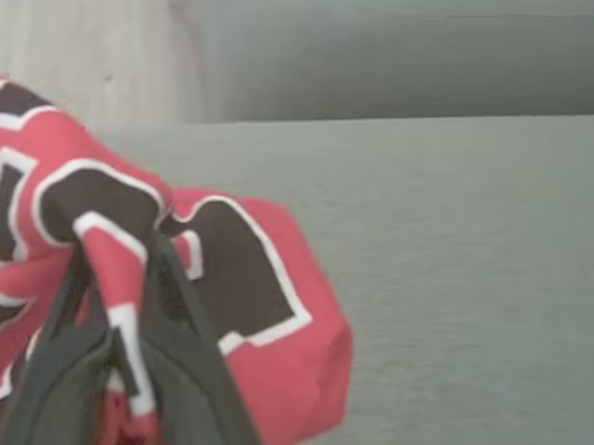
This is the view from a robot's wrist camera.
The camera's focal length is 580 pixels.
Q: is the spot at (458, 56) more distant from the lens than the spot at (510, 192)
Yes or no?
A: Yes
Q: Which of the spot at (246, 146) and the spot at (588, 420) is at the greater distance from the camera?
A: The spot at (246, 146)
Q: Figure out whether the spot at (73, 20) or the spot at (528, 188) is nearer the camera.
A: The spot at (528, 188)
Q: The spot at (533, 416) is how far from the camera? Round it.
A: Around 30 cm
